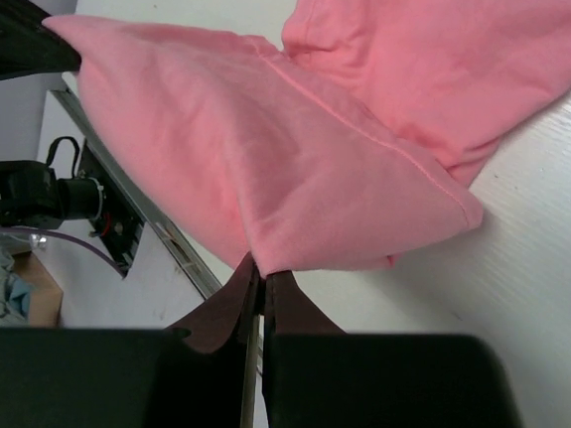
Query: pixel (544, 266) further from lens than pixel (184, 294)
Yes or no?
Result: no
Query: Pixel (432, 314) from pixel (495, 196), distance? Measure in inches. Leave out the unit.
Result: 3.6
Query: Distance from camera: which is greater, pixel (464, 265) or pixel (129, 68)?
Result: pixel (464, 265)
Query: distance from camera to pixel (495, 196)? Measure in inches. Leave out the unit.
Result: 9.7
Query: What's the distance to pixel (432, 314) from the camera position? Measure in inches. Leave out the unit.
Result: 10.9
